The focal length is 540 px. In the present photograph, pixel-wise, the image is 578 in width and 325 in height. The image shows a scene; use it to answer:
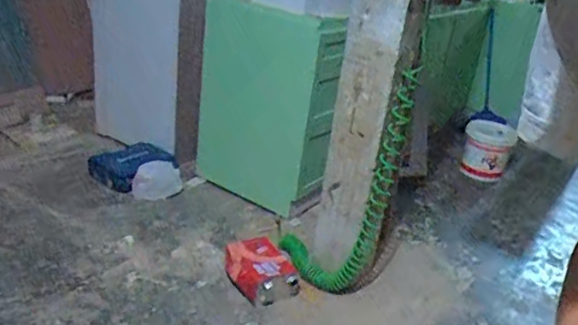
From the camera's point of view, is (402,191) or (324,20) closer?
(324,20)

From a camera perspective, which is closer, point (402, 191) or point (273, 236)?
point (273, 236)

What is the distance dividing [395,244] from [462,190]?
635 mm

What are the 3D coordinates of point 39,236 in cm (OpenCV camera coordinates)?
(-97.9, 29.0, 210.6)

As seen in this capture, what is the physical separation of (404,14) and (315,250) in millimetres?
898

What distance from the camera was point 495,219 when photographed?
2502 millimetres

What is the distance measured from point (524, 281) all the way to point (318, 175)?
92.7cm

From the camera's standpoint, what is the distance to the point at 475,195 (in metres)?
2.598

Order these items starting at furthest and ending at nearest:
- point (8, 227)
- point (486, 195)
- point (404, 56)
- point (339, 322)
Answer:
point (486, 195), point (8, 227), point (339, 322), point (404, 56)

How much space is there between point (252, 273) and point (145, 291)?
0.374m

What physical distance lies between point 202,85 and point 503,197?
153.7 cm

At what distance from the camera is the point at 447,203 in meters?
2.631

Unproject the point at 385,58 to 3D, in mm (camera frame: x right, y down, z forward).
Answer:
(274, -296, 1528)

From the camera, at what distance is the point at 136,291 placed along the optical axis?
180.1 centimetres

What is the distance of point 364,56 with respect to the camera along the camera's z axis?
5.147 ft

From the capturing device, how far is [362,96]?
1.615 metres

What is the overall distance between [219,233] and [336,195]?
56.6cm

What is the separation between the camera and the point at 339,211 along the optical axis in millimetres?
1848

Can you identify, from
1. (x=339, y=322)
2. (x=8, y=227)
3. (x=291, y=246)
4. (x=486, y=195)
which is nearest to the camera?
(x=339, y=322)

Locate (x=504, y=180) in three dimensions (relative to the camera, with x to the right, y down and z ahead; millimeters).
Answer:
(1091, 89, 2710)

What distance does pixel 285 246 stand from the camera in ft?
6.691

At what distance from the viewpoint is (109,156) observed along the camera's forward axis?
2412mm
